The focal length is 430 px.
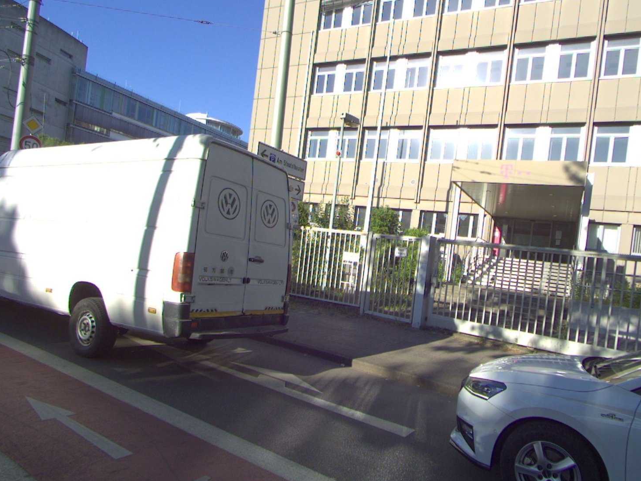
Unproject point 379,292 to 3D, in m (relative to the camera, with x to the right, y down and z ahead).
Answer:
(1.63, 1.39, 11.84)

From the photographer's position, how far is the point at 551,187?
15.2 metres

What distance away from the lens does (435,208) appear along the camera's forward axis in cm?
2696

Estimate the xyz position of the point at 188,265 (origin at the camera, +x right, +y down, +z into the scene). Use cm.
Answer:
(-136, 25, 462)

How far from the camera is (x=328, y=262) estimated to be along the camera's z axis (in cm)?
1117

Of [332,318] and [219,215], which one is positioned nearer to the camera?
[219,215]

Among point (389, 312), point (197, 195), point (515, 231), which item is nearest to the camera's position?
point (197, 195)

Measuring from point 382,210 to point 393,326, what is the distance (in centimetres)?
1661

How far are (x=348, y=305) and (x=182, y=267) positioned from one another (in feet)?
21.7

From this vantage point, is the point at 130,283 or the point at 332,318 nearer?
the point at 130,283

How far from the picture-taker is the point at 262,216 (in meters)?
5.52

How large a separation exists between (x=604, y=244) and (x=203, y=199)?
80.2ft

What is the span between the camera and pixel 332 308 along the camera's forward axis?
10.8 meters

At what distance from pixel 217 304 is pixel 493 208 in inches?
792

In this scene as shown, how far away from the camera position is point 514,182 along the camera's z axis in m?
15.5

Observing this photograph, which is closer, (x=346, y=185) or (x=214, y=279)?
(x=214, y=279)

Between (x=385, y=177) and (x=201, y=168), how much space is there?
25.1m

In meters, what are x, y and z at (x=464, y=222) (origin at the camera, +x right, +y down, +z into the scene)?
(10.45, -1.24, 30.60)

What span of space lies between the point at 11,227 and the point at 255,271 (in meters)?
3.68

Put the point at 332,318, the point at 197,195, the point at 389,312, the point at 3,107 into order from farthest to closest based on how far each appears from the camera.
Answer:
the point at 3,107
the point at 389,312
the point at 332,318
the point at 197,195

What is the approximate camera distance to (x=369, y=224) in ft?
69.9

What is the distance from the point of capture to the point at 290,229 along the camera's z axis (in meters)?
5.96

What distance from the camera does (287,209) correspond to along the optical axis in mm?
5947
